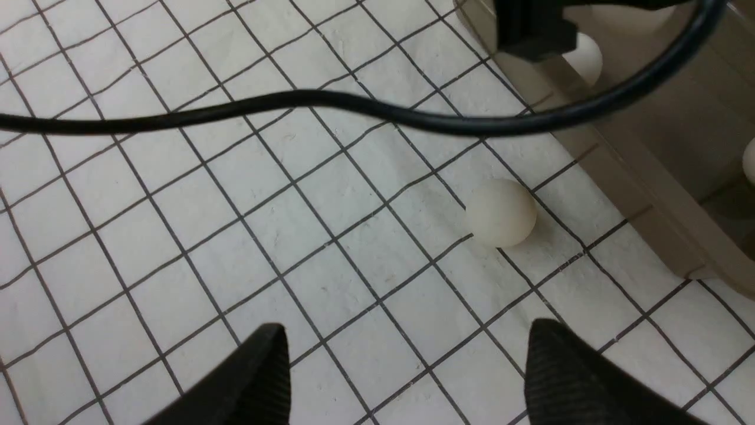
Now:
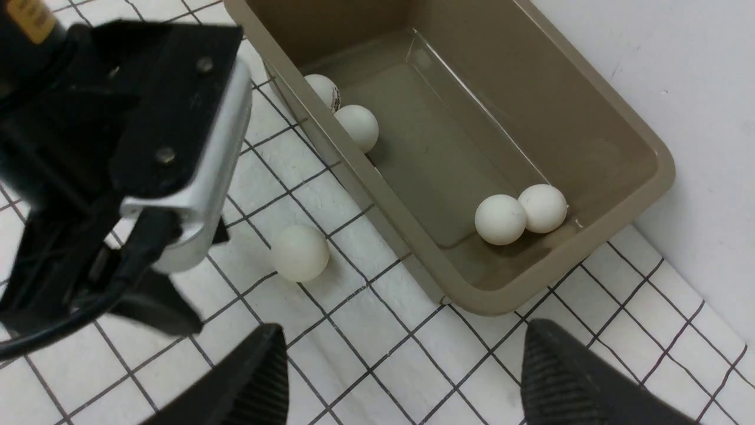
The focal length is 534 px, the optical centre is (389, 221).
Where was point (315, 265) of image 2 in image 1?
[521, 228]
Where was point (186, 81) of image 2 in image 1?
moved
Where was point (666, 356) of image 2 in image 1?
out of view
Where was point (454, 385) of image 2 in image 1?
[708, 383]
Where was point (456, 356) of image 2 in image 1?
[710, 346]
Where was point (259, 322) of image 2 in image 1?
[455, 292]
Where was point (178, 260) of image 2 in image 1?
moved
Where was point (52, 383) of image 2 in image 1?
hidden
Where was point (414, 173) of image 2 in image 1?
[642, 107]
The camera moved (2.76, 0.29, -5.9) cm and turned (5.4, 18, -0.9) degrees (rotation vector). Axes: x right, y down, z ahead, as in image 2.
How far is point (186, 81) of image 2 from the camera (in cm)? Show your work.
In image 1: it moved, so can't triangulate
Depth by eye: about 19.0 cm
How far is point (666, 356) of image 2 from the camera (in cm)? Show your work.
In image 1: out of view, so can't triangulate
Depth by eye: about 43.1 cm
